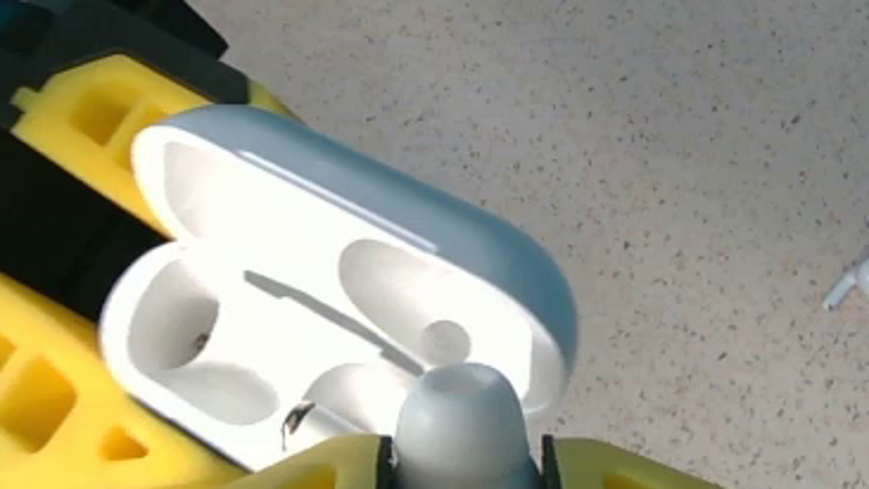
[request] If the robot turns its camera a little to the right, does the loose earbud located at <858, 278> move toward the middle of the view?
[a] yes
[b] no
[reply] [a]
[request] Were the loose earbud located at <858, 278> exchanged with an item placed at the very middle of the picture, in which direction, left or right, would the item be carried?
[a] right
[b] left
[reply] [a]
